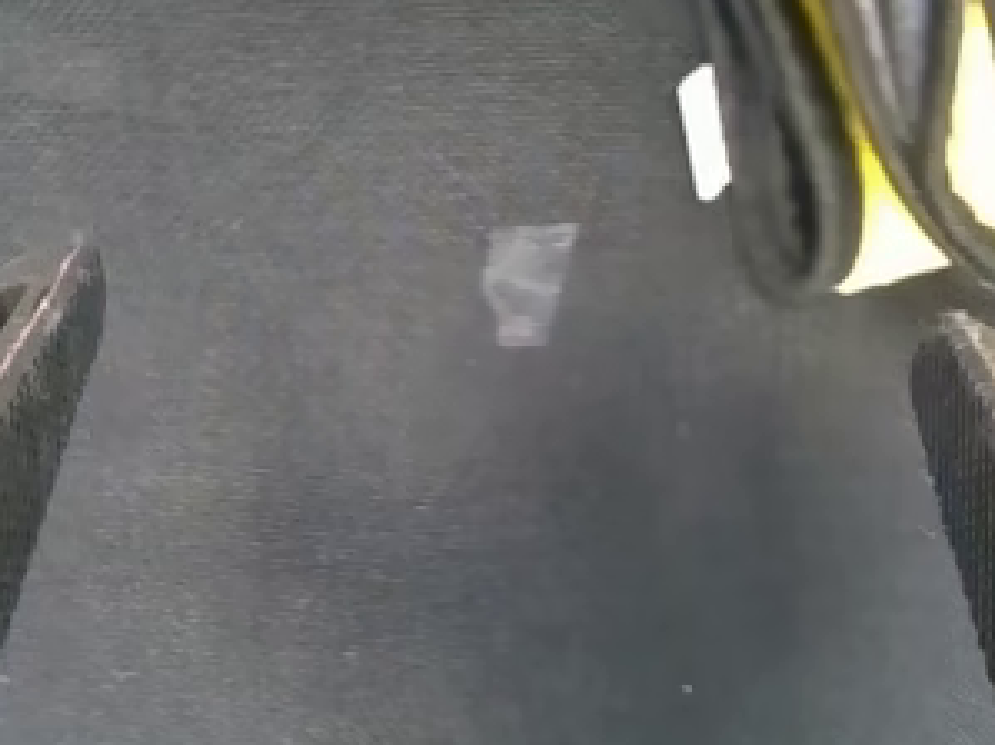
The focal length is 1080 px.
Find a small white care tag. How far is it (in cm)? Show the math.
Position in the image: (697, 88)
Opposite edges: (693, 69), (714, 197)
Span in pixels = √((714 − 693)² + (197 − 69)²) = 130 px
Physical span ≈ 2.7 cm
Depth = focal length × physical span / span in pixels = 1080 × 2.7 / 130 = 22.4 cm
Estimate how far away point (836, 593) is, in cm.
24.7
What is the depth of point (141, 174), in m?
0.209
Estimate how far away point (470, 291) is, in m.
0.223
